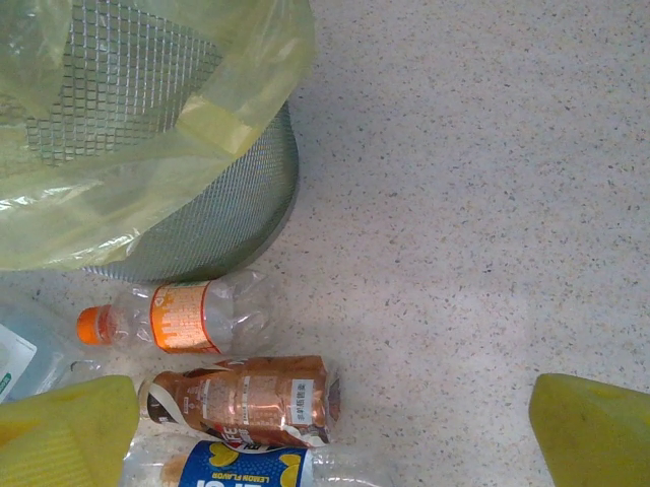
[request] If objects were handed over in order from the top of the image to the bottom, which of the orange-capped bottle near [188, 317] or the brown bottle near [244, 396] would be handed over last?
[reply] The brown bottle.
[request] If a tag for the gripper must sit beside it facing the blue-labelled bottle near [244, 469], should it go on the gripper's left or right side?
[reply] Left.
